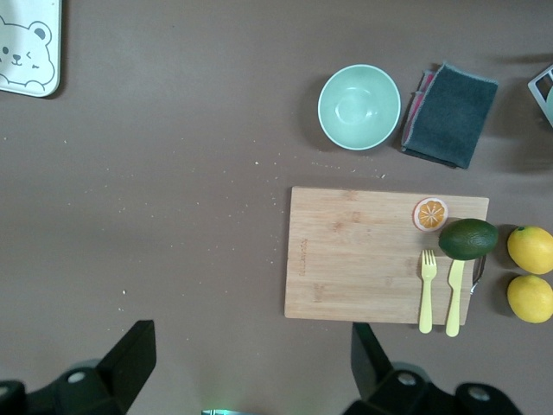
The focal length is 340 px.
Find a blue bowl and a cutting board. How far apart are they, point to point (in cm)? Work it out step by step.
Blue bowl: pixel (359, 103), depth: about 51.7 cm
Cutting board: pixel (356, 244), depth: about 56.8 cm
Gap across the image: about 22.4 cm
Depth gap = 56.8 - 51.7 = 5.1 cm
Total distance = sqrt(gap across the image^2 + depth gap^2) = sqrt(22.4^2 + 5.1^2) = 23.0 cm
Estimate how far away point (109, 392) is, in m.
0.11
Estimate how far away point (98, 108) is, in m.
0.54
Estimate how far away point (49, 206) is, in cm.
57.8
